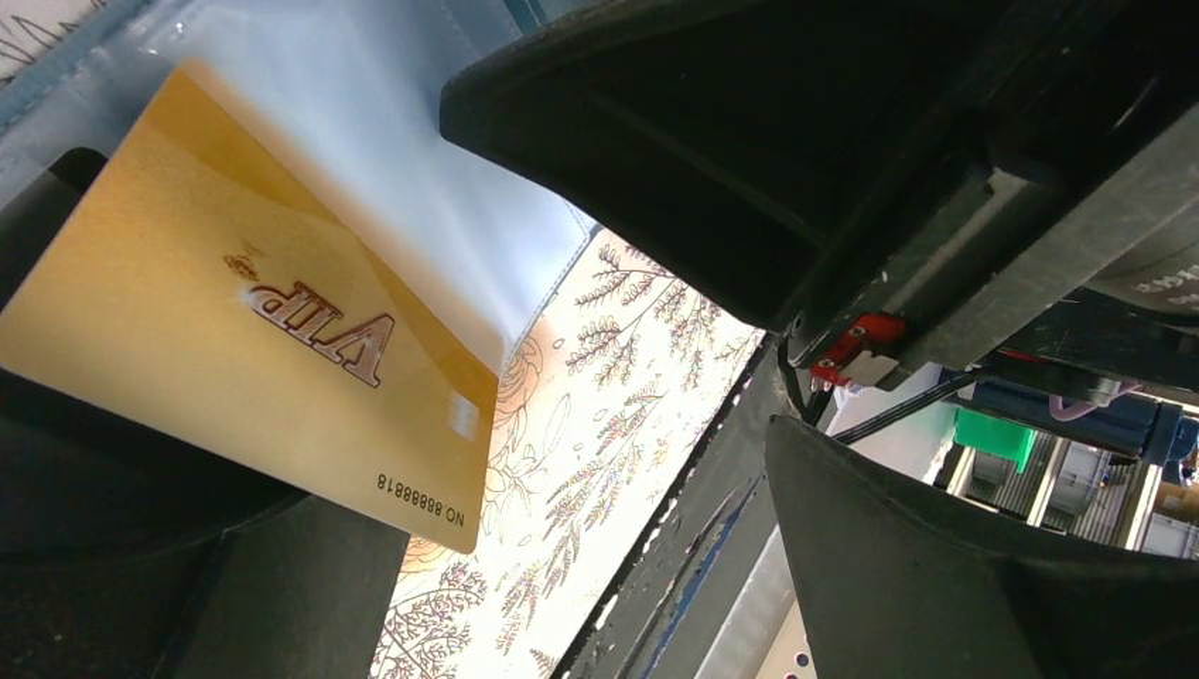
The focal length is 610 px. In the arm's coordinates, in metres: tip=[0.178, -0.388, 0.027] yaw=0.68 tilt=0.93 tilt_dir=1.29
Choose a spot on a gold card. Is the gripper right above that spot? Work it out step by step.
Gold card: pixel (209, 311)
Spot straight below the gripper: (505, 381)
Error right in the picture: about -0.073 m
Error up in the picture: about 0.046 m
Picture right, in the arm's axes = (cos(yaw), sin(yaw)) = (cos(0.68), sin(0.68)) = (0.778, 0.629)
Picture up, in the arm's axes = (-sin(yaw), cos(yaw)) = (-0.629, 0.778)
Move = error right * picture right + error up * picture up = -0.073 * (0.778, 0.629) + 0.046 * (-0.629, 0.778) = (-0.086, -0.010) m
Goal = tip + move = (0.178, -0.388) + (-0.086, -0.010) = (0.092, -0.398) m
Length of the move = sqrt((-0.086)^2 + (-0.010)^2) = 0.087 m
Lined up (within 0.02 m)? 0.087 >= 0.02, so no
